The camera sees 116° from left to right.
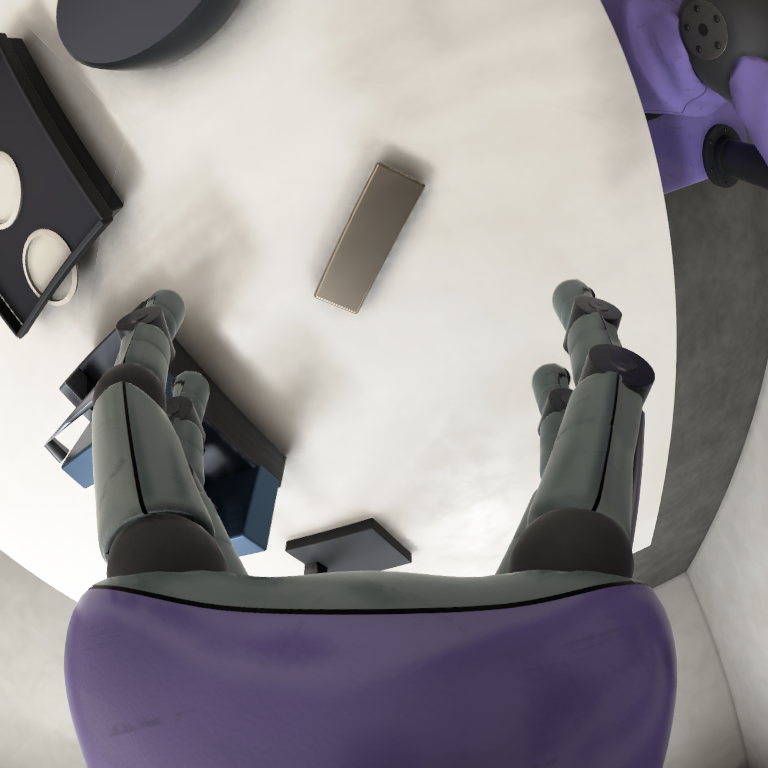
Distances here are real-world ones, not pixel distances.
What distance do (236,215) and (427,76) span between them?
0.448 feet

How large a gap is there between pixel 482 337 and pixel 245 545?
8.72 inches

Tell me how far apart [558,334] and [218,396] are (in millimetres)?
259

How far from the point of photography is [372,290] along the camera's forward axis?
235 mm

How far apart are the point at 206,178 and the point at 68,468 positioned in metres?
0.209

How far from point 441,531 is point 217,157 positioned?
1.358ft

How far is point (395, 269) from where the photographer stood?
0.227 meters

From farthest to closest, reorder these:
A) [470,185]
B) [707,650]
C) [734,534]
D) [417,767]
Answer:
1. [707,650]
2. [734,534]
3. [470,185]
4. [417,767]

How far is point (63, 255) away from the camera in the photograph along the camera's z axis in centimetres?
18.3

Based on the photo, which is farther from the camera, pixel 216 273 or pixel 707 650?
pixel 707 650

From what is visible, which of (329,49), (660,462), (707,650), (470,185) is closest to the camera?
(329,49)

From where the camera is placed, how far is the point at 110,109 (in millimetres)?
146

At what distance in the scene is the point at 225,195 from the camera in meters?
0.192

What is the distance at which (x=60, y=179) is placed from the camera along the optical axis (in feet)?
0.498

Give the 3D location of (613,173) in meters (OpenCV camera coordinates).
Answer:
(0.146, -0.134, 0.184)

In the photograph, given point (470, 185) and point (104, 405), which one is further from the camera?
point (470, 185)

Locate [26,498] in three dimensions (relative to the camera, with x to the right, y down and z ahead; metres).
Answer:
(-0.580, 0.186, 0.398)

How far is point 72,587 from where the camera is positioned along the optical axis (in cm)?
65.4

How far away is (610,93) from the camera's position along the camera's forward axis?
0.152 metres

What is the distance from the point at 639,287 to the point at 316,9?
28.0 centimetres

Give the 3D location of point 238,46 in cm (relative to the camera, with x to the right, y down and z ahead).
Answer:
(-8.0, -18.5, 13.7)

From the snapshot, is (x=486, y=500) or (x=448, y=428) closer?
(x=448, y=428)

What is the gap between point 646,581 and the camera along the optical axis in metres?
2.812
